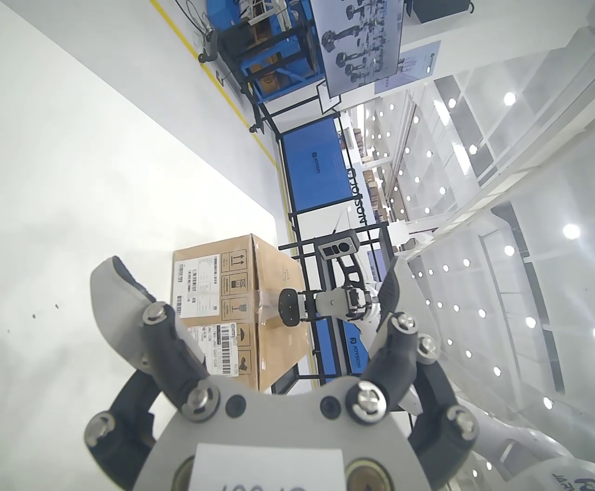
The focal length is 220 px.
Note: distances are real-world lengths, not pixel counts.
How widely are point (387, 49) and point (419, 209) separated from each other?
380.0 centimetres

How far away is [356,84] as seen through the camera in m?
2.658

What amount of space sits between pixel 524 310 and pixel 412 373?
19.203ft

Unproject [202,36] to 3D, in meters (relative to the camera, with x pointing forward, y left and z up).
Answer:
(2.078, 0.808, 2.118)

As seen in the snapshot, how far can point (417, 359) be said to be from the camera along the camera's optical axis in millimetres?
78

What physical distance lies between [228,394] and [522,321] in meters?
5.968

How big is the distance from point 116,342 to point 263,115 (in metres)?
3.786

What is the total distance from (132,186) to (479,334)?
6705 mm

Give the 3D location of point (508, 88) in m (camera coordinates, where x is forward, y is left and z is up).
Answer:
(3.178, -3.594, 2.588)

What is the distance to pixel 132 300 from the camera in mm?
80

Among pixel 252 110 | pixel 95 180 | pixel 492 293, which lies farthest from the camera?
pixel 492 293

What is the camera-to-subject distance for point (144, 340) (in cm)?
7.2

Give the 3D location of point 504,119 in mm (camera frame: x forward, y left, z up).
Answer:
(3420, -3698, 2191)

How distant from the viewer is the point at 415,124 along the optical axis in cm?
456.9

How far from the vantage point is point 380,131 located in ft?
15.696

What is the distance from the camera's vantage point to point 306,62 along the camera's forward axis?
8.365 feet

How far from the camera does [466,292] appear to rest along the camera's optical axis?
16.749 ft

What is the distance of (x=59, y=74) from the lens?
0.263 metres

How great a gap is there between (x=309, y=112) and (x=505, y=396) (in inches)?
261.79

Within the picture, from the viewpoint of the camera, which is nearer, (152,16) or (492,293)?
(152,16)

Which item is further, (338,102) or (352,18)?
(338,102)

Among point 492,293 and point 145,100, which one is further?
point 492,293

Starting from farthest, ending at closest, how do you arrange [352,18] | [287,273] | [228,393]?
[352,18] → [287,273] → [228,393]
